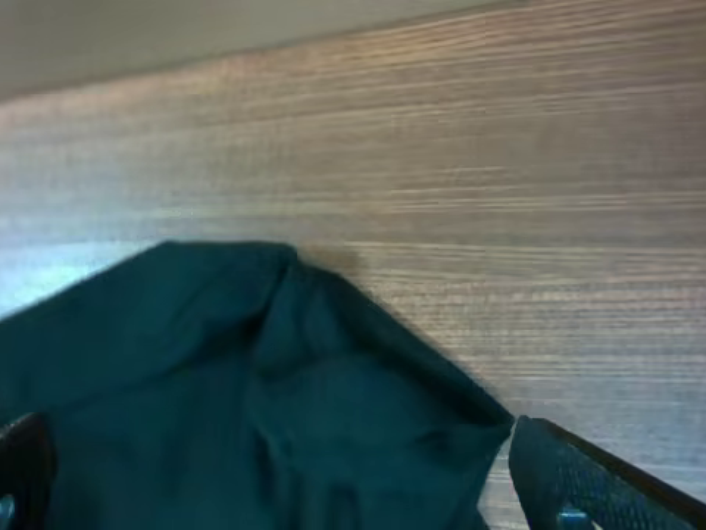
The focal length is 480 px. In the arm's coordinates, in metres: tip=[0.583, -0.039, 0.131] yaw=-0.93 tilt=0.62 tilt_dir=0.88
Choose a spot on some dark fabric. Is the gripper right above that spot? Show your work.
Dark fabric: pixel (249, 404)
Going straight down, the gripper lands at: (341, 387)
Offset right in the image ≈ -0.047 m
Offset up in the image ≈ -0.010 m
Image right, in the arm's axes = (cos(yaw), sin(yaw)) = (cos(-0.93), sin(-0.93)) = (0.598, -0.802)
Image up, in the arm's axes = (-sin(yaw), cos(yaw)) = (0.802, 0.598)
Move = offset right * image right + offset up * image up = -0.047 * (0.598, -0.802) + (-0.010) * (0.802, 0.598) = (-0.036, 0.032) m
Target = tip + move = (0.583, -0.039) + (-0.036, 0.032) = (0.547, -0.007) m
Distance to move = sqrt((-0.036)^2 + 0.032^2) = 0.048 m
Lined up (within 0.02 m)? 0.048 >= 0.02, so no
